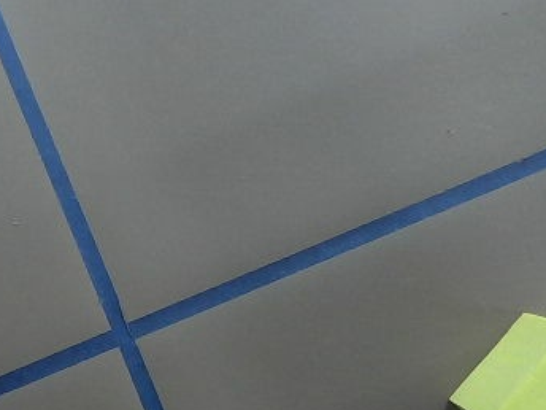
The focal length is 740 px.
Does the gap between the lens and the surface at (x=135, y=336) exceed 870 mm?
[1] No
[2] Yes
1

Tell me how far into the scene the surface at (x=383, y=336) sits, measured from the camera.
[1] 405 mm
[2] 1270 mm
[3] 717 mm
1

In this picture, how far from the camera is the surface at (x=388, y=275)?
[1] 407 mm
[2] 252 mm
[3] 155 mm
1

